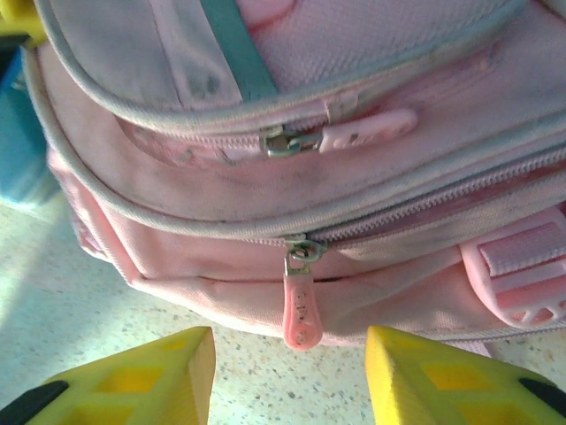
Q: Give me the range from the camera to point (317,411). Round it.
A: 19cm
Q: Depth-wise, point (192,86) or point (458,266): which comes first?
A: point (192,86)
Q: Let me know how far beyond point (178,337) point (54,273) sits along the viewing direction. Round it.
A: 25cm
Q: Depth reading at point (547,241)? Round it.
A: 11cm
